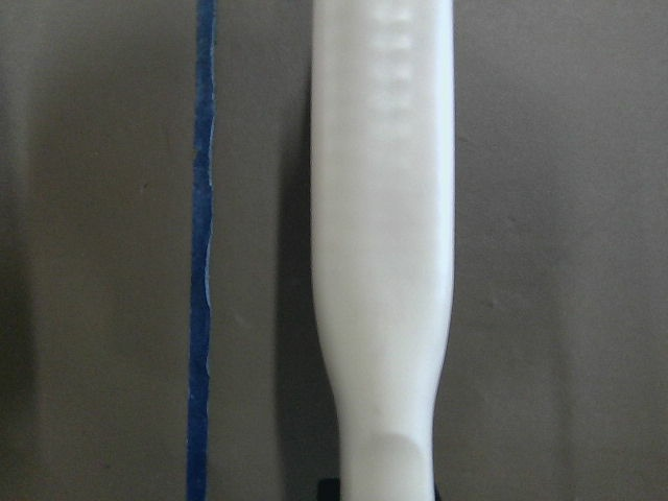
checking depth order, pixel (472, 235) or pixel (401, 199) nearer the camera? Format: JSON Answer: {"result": "pixel (401, 199)"}
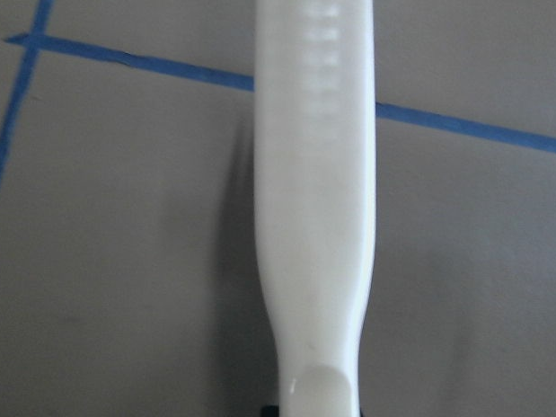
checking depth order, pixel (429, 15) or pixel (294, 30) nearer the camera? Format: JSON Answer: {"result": "pixel (294, 30)"}
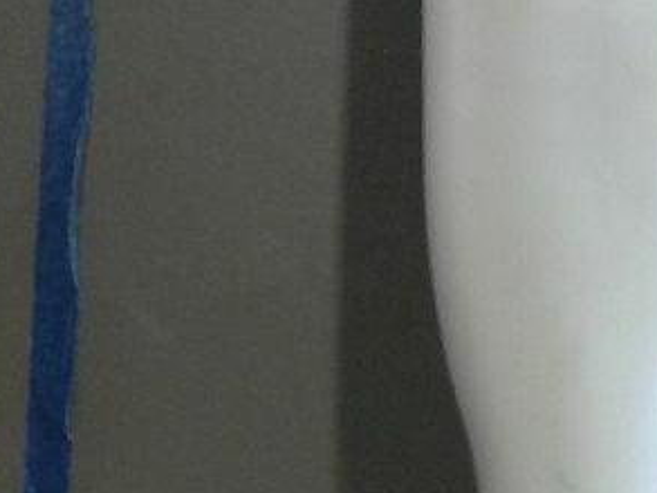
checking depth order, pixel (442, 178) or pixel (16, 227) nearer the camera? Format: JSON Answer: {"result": "pixel (442, 178)"}
